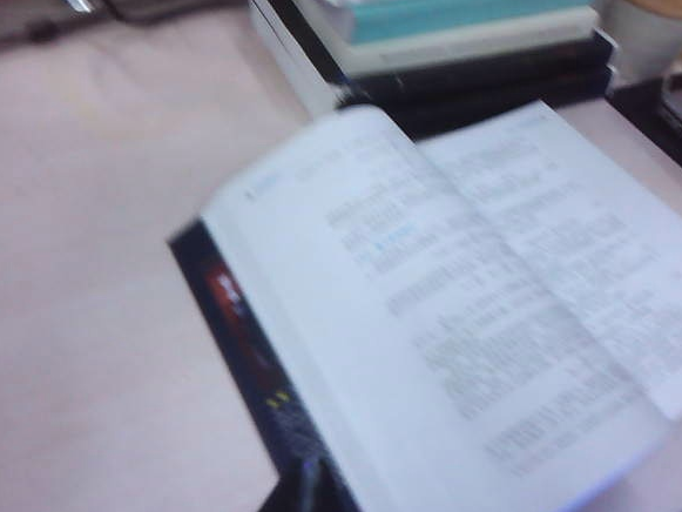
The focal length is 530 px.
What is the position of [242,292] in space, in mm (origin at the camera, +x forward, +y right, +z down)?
(322, -59, 22)

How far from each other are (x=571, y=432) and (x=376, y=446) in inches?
3.46

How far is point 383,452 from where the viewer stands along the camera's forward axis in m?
0.249

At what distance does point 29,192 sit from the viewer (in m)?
0.375

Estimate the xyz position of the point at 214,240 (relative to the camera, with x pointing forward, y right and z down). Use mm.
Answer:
(350, -82, -10)

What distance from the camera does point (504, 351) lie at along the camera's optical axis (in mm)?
254

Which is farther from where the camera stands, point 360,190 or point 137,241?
point 137,241

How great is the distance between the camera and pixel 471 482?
23.0 cm

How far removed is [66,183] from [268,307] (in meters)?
0.186

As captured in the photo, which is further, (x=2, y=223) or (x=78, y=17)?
(x=78, y=17)

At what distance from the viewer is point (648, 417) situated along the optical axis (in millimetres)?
240

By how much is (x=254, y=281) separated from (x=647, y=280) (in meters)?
0.266

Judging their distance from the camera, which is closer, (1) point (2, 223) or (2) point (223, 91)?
(1) point (2, 223)

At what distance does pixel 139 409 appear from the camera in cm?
28.8

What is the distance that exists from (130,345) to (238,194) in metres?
0.114

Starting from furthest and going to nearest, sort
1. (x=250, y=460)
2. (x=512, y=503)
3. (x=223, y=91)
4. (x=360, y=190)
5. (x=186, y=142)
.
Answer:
(x=223, y=91)
(x=186, y=142)
(x=360, y=190)
(x=250, y=460)
(x=512, y=503)

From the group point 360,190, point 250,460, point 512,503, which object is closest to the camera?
point 512,503

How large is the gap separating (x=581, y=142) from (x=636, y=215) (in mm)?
84

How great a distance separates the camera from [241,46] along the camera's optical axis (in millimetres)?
511

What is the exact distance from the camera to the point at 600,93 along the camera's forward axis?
0.512 metres

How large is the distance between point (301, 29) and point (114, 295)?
262 millimetres

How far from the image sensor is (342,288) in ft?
0.951

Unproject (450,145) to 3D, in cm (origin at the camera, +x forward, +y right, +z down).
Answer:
(43.0, 8.8, -9.0)
